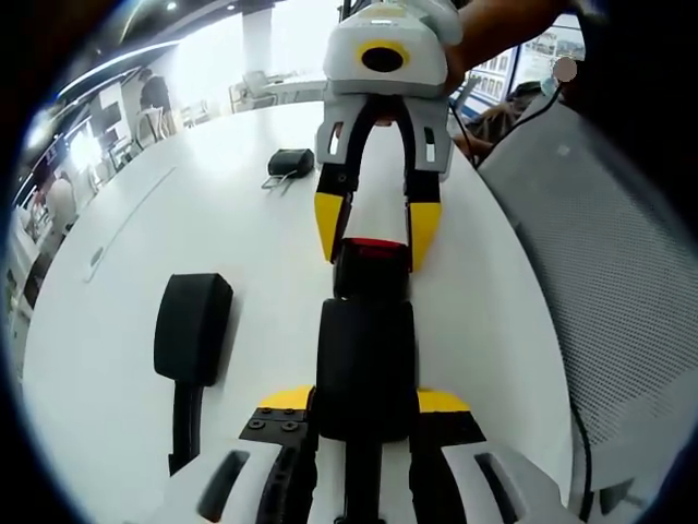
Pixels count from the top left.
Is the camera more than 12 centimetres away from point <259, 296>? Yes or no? Yes.
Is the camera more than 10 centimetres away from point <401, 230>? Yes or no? Yes.
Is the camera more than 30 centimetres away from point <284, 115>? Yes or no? Yes.
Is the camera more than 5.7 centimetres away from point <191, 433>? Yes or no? Yes.
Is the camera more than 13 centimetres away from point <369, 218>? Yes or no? Yes.
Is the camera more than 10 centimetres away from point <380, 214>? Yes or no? Yes.
